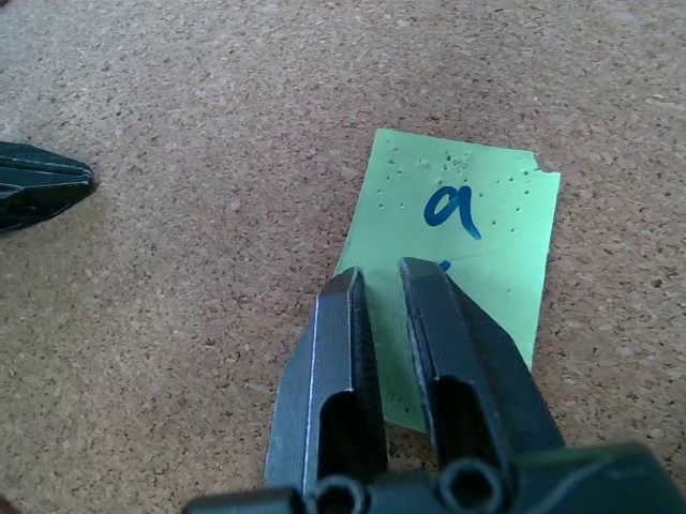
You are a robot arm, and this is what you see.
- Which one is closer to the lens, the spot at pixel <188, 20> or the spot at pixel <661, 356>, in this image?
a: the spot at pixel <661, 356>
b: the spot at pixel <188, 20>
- a
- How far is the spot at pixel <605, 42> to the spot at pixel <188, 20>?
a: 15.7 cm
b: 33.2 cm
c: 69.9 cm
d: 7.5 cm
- a
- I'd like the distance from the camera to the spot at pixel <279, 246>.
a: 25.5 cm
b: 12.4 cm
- b
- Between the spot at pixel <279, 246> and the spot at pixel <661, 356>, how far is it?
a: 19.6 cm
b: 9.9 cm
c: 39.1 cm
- b
